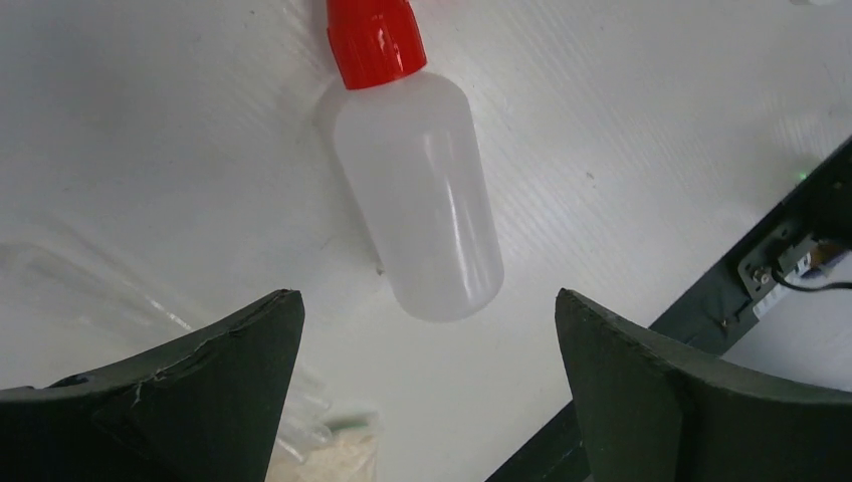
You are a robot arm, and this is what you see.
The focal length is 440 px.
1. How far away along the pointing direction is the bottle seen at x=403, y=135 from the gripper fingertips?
Approx. 2.2 in.
